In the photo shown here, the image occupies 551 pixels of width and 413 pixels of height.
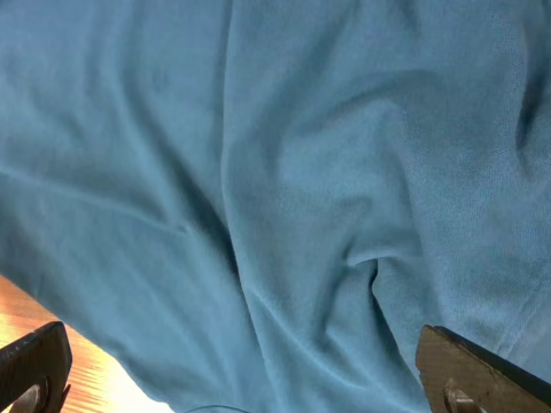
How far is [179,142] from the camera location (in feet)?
0.97

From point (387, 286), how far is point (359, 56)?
6.26 inches

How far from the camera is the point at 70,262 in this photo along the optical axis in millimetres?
351

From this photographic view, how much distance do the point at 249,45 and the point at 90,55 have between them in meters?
0.14

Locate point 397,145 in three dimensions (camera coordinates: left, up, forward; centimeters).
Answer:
(-8.1, 4.1, 25.2)

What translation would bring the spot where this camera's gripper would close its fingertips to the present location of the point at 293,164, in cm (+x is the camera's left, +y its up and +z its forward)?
(-1.9, 6.5, 17.9)

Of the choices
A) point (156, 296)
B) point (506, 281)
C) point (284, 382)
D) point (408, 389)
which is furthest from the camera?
point (156, 296)

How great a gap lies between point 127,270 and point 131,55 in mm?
186

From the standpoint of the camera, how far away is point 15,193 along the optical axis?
0.35m

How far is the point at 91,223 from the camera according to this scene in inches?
13.20

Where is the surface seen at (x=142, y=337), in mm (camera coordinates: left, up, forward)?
(124, -123, 341)

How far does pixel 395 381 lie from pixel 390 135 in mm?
180

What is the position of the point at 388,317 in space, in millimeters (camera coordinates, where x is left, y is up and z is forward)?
(-81, -80, 274)

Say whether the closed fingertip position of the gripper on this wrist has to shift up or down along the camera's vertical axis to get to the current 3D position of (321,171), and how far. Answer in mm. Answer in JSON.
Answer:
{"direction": "up", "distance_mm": 60}

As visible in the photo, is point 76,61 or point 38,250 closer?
point 76,61

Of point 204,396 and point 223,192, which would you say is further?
point 204,396

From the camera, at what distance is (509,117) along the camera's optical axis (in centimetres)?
23.3

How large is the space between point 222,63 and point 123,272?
204 millimetres

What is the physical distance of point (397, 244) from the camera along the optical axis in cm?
26.4

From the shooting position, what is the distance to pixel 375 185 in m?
0.26

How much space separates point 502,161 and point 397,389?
0.18 metres

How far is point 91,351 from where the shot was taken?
364mm

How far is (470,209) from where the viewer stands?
0.25 metres

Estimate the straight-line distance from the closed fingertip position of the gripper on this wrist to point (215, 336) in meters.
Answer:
0.24

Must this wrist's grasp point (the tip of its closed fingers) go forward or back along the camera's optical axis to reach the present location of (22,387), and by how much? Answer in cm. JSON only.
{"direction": "back", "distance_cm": 2.3}

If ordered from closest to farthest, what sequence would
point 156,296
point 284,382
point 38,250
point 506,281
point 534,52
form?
point 534,52 → point 506,281 → point 284,382 → point 156,296 → point 38,250

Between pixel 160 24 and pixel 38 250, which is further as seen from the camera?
pixel 38 250
